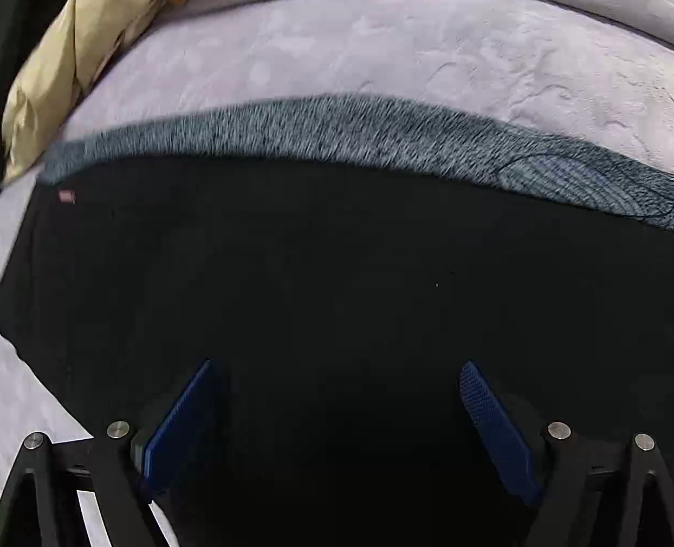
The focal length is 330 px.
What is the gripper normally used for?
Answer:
Grasping and moving objects
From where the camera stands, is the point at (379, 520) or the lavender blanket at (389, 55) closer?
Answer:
point at (379, 520)
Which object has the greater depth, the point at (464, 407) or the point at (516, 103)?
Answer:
point at (516, 103)
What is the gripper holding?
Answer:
The gripper doesn't appear to be holding anything; its jaws are open over dark fabric.
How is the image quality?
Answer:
Slightly soft, with dark areas lacking detail
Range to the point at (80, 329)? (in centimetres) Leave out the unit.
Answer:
14.8
